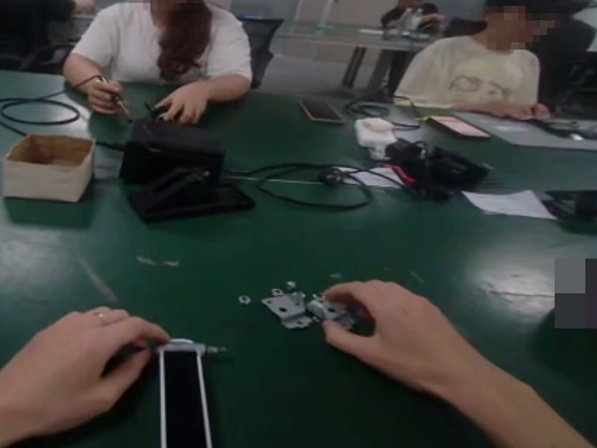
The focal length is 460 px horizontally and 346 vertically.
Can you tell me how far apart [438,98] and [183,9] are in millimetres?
865

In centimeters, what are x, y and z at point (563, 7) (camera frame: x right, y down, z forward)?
(69.1, -78.1, 137.4)

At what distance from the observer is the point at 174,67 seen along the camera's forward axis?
1030 mm

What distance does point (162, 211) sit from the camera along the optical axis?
54.9 cm

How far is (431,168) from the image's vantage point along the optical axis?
0.831m

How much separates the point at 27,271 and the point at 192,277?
16.4cm

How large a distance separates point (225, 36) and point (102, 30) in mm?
317

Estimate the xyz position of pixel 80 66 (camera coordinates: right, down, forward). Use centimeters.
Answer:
(-50.1, -48.6, 94.1)

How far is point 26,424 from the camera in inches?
10.34

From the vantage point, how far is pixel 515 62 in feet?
5.049

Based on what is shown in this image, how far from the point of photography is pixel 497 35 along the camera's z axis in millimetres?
1361

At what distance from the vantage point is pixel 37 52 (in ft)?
7.328

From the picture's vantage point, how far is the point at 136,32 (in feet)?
3.345

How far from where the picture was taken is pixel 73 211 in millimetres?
532

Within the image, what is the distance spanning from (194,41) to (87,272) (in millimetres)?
886

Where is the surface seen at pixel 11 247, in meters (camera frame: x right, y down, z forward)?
(-0.300, 0.038, 0.443)
